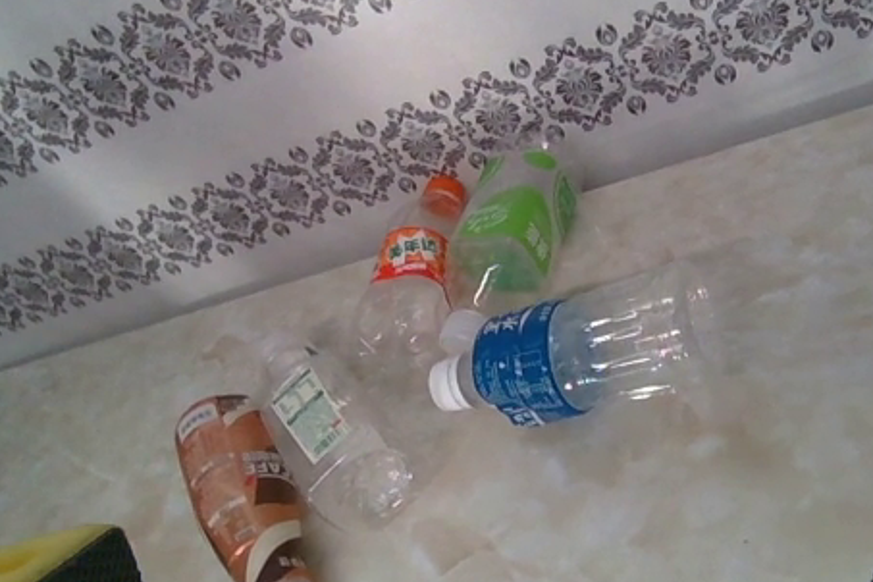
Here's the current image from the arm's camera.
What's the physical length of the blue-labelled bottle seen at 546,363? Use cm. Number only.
16.0

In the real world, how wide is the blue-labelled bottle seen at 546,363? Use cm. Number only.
5.9

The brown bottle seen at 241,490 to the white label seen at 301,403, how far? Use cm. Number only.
5.8

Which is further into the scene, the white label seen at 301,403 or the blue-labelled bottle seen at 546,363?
white label

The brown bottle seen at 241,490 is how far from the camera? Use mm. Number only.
423

